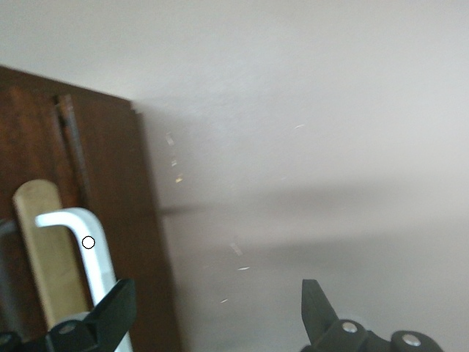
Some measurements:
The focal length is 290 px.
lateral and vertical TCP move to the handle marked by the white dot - 3.2 in left, then 0.9 in up
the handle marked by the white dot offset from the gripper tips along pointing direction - 0.4 in
